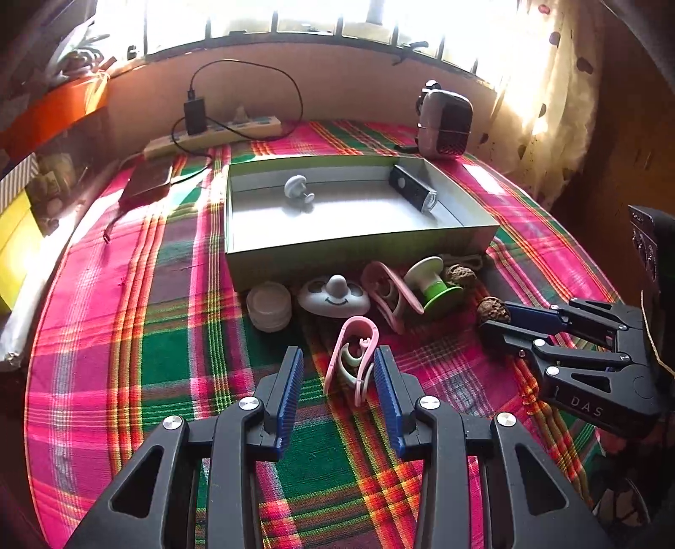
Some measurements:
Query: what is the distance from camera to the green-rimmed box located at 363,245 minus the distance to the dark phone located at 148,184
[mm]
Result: Around -71mm, I think.
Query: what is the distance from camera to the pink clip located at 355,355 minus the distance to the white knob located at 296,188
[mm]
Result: Around -90mm, I think.
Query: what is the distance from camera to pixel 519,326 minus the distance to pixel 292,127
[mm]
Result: Around -289mm, I think.
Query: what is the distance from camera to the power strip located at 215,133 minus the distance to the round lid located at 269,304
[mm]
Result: Around 203mm, I think.
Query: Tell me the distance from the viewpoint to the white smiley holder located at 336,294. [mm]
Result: The white smiley holder located at 336,294 sits about 153mm away.
